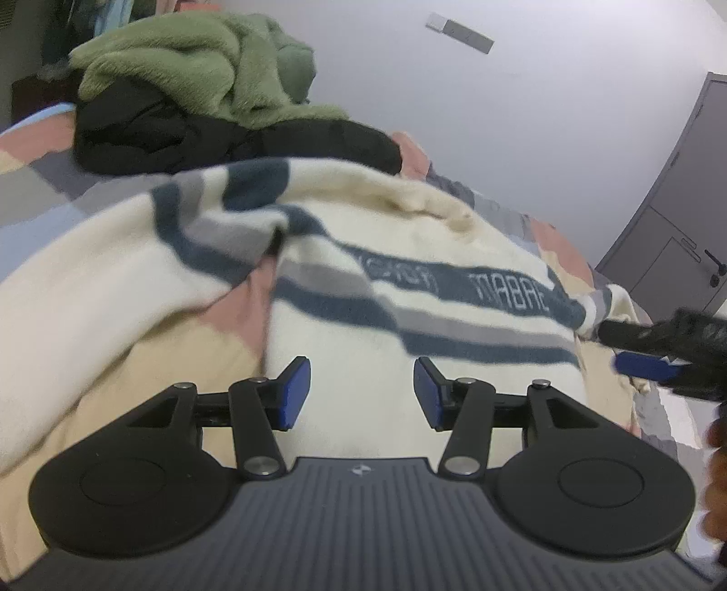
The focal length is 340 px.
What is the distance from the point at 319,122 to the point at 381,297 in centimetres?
41.6

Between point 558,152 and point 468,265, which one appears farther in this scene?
point 558,152

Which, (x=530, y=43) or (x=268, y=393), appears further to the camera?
(x=530, y=43)

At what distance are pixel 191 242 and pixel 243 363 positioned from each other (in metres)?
0.159

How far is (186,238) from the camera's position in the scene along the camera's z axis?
0.324 meters

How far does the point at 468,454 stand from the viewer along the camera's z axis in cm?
6.5

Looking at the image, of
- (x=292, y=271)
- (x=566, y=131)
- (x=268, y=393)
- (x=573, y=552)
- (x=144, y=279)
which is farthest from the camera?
(x=566, y=131)

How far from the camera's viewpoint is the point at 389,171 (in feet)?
2.293

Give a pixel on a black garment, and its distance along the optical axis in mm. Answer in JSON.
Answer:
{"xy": [182, 132], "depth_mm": 414}

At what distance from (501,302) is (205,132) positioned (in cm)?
49.7

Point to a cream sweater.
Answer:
[386, 290]

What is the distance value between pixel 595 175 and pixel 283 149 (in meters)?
1.790

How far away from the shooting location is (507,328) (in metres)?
0.415

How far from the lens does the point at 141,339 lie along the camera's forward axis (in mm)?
215

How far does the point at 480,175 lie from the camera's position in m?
1.699

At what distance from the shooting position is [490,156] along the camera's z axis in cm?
163.2

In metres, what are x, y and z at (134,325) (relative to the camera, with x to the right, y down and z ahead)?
(-0.171, 0.026, 0.212)

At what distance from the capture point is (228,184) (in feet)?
1.184

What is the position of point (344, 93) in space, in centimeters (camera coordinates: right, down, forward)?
(-11.5, -101.0, 156.6)
